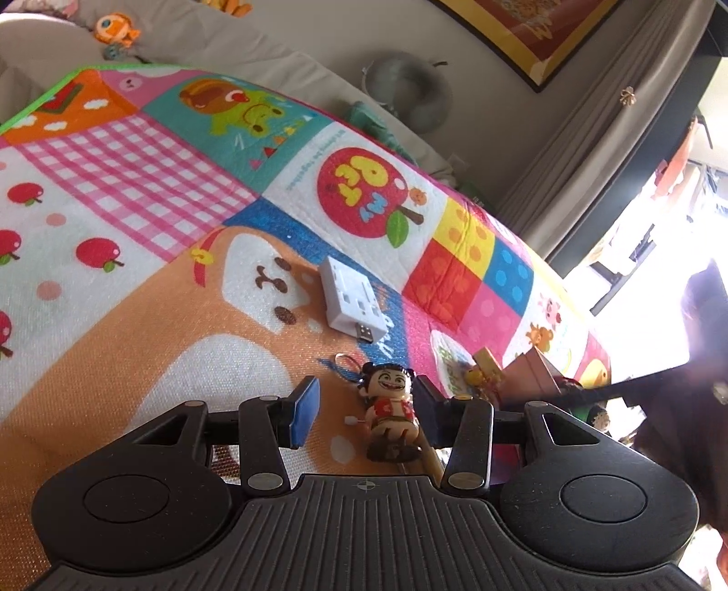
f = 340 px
<question>Could you estimate how far the grey sofa at (282, 59) is from the camera?
A: 514 mm
B: 832 mm</question>
<answer>B</answer>
<question>What is the depth value of the small grinning figurine keychain at (391, 418)?
A: 93 mm
B: 179 mm
C: 49 mm</question>
<answer>B</answer>
<question>Find the distance between the colourful play mat at (137, 182) and the white plug-in adapter at (351, 300).
A: 205 mm
B: 294 mm</question>
<answer>A</answer>
<question>The spot at (243, 361) and the yellow toy at (476, 375): which is further from the camera?
A: the spot at (243, 361)
B: the yellow toy at (476, 375)</question>
<answer>B</answer>
<question>between the spot at (472, 178) and the spot at (636, 265) which is further from camera
A: the spot at (472, 178)
B: the spot at (636, 265)</question>
<answer>B</answer>
